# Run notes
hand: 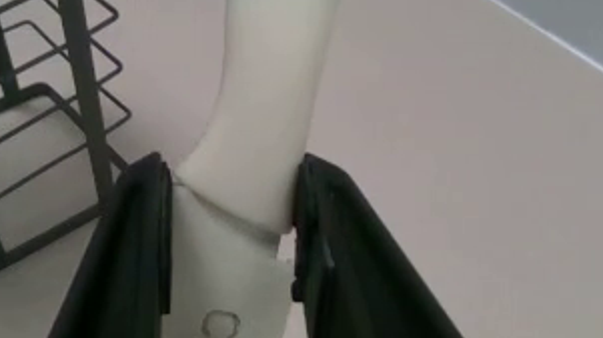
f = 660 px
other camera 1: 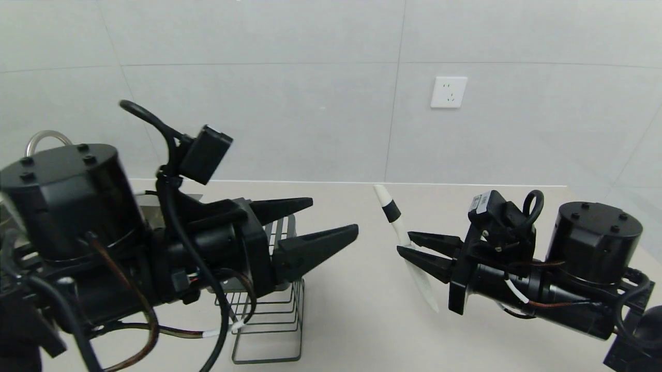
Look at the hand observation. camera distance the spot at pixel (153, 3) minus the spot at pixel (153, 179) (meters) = 0.397
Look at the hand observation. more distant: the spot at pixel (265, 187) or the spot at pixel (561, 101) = spot at pixel (561, 101)
